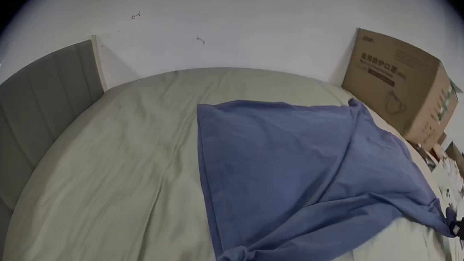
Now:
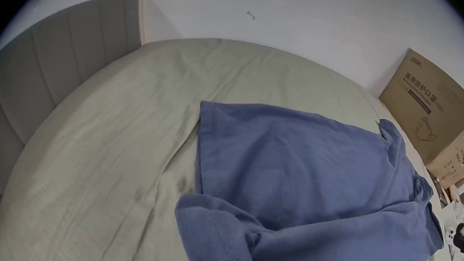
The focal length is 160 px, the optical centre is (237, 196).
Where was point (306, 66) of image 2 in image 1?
[263, 77]
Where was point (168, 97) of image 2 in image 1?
[135, 145]
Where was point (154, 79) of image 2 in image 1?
[119, 128]
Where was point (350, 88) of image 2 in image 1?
[310, 85]
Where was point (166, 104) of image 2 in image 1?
[133, 153]
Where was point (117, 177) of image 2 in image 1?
[102, 238]
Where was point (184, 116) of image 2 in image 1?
[153, 162]
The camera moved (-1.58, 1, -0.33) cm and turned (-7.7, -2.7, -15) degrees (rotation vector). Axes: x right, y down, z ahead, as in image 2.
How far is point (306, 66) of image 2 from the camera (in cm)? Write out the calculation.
Match in image 1: (263, 77)
Lens distortion: too large to triangulate
Depth ≈ 48.9 cm
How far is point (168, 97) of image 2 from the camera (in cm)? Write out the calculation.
Match in image 1: (135, 145)
Lens distortion: too large to triangulate
Depth ≈ 23.4 cm
